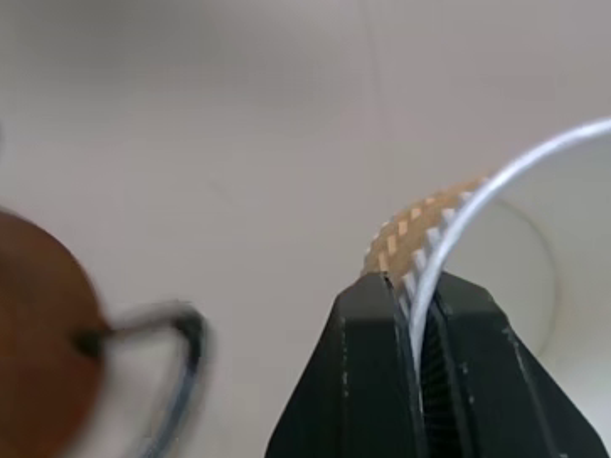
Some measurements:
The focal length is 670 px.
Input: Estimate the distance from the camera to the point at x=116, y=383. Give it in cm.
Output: 25.7
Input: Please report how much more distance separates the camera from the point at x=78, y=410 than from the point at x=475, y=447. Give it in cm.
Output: 18.3
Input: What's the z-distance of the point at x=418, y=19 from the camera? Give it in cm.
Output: 39.3
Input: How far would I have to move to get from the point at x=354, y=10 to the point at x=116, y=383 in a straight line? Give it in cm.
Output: 23.3
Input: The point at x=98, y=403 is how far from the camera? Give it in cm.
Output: 25.1
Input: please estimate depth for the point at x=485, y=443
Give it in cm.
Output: 6.1
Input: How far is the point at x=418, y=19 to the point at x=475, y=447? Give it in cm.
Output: 36.6
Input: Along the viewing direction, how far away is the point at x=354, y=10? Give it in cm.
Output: 36.6
